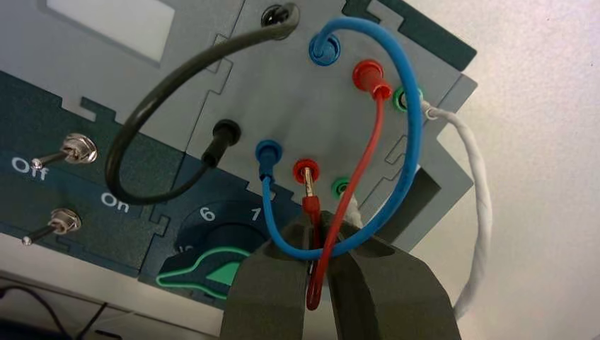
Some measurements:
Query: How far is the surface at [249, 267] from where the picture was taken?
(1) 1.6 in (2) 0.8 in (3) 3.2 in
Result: 3
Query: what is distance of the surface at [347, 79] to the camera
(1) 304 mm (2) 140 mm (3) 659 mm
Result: 2
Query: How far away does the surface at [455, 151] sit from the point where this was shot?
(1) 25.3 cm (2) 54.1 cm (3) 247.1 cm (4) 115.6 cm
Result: 1
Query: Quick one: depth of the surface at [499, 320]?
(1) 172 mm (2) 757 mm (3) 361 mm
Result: 3
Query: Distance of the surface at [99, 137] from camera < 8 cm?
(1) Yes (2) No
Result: 2
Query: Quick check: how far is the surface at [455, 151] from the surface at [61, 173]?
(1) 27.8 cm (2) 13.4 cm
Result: 1
